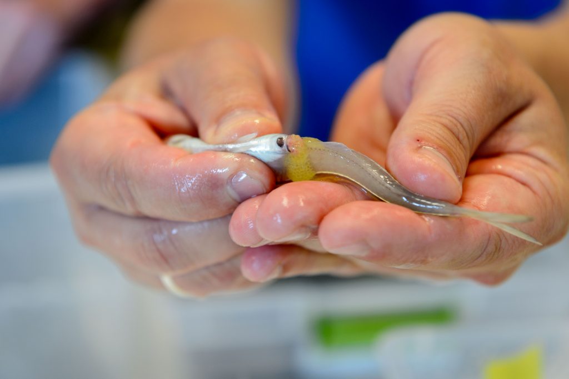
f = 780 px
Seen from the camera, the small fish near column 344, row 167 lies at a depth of 224 mm.
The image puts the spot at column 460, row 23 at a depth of 248 mm.
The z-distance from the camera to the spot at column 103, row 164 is 243 mm.
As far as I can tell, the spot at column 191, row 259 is 249 mm from the camera.
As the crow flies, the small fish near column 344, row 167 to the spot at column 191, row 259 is 60 mm.
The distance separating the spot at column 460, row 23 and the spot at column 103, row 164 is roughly 122 mm.
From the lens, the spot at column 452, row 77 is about 225 mm away.
